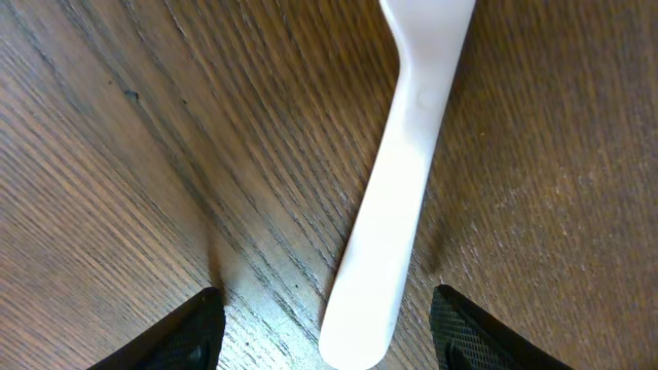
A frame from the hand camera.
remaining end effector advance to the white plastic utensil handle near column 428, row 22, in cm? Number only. 1.4
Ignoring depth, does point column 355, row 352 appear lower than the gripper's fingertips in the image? yes
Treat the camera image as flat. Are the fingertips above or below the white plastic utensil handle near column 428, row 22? below
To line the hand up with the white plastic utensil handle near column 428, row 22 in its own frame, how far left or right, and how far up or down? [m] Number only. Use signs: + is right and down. [0.023, -0.072]
